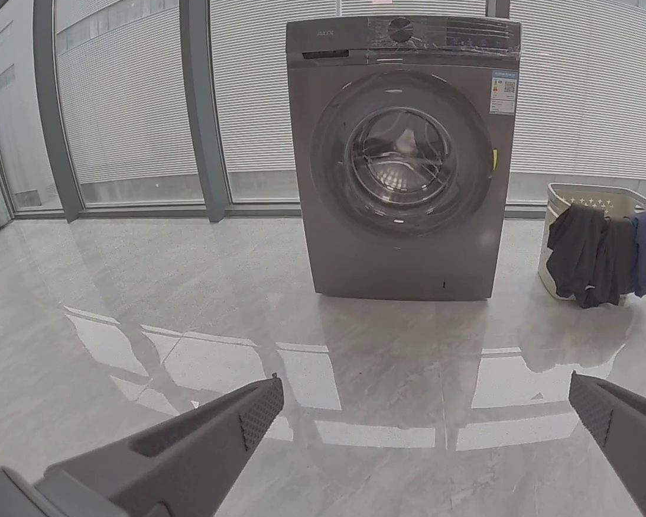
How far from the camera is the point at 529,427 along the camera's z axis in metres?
0.53

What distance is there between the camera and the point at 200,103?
151.6cm

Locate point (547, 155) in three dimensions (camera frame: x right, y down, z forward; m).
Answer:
(1.144, -0.536, 1.259)

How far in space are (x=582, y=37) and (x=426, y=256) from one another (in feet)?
4.61

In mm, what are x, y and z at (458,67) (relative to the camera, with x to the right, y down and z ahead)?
(294, -453, 590)

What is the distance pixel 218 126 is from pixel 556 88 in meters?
1.82

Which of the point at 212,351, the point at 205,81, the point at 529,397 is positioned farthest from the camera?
the point at 205,81

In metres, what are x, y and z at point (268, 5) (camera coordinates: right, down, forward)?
(-0.353, -1.219, 1.270)

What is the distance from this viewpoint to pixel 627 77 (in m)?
0.90

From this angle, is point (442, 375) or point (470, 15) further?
point (470, 15)

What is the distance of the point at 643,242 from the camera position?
57.7cm

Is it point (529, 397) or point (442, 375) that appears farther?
point (442, 375)

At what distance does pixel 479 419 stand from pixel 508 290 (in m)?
0.53

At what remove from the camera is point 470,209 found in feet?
2.51

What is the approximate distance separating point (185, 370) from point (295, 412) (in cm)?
36.6

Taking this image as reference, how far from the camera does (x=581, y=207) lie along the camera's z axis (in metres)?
0.65

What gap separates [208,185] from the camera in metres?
1.71

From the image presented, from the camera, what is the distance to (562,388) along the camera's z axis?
579mm

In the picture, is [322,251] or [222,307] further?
[222,307]

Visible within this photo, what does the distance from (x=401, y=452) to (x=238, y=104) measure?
1693 millimetres

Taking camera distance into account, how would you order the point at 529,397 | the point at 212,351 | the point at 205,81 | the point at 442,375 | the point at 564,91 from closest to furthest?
the point at 529,397, the point at 442,375, the point at 212,351, the point at 564,91, the point at 205,81

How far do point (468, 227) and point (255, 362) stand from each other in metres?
0.71

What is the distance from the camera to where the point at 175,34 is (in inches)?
56.47
